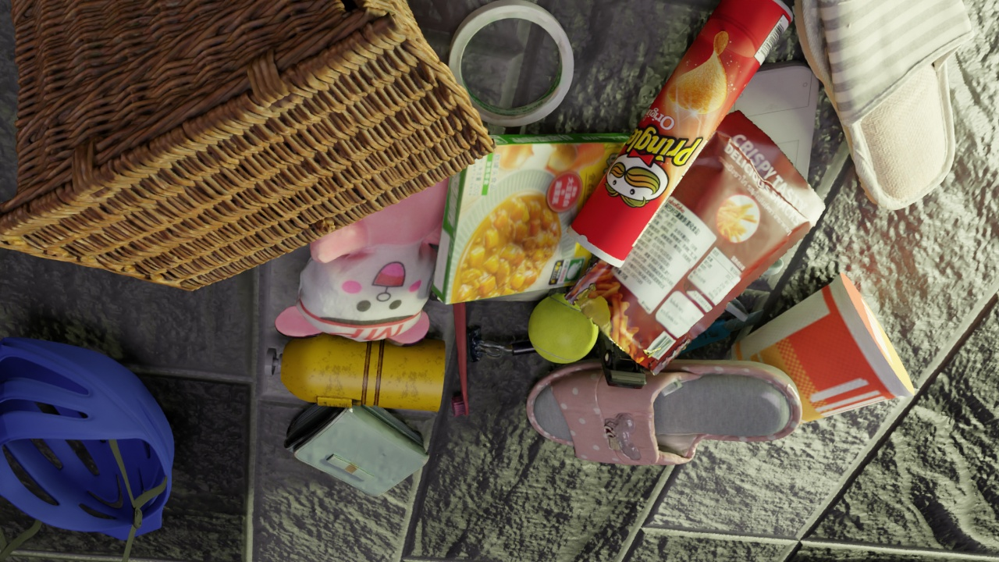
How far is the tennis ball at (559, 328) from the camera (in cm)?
67.0
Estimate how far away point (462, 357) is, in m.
0.70
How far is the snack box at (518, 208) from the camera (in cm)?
57.2
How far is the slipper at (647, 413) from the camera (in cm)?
69.3
